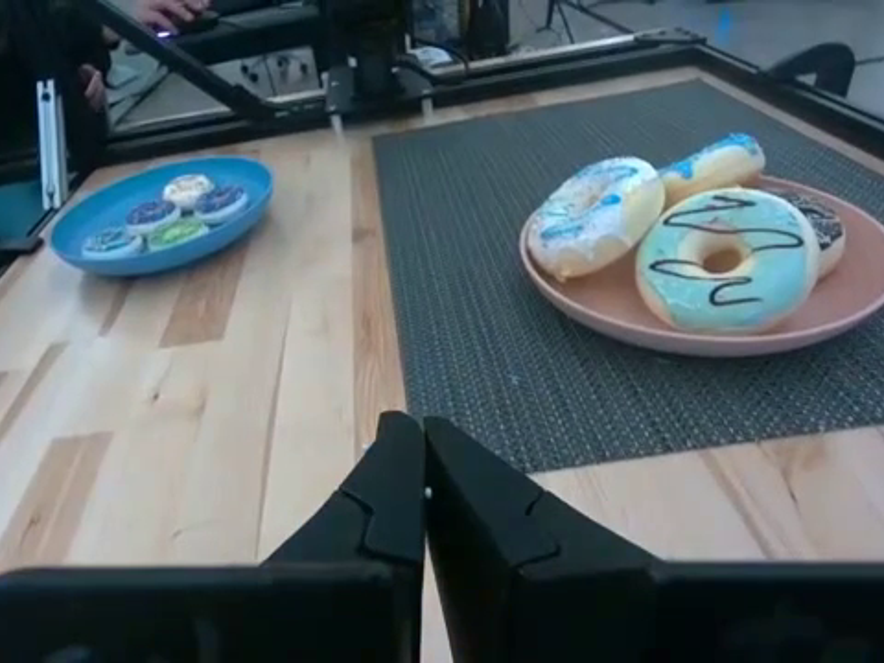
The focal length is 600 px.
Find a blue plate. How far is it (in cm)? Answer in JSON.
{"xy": [100, 212], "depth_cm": 56.9}
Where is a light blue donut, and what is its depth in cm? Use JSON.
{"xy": [732, 302], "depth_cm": 28.7}
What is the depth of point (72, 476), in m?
0.316
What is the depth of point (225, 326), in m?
0.406
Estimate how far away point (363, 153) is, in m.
0.631
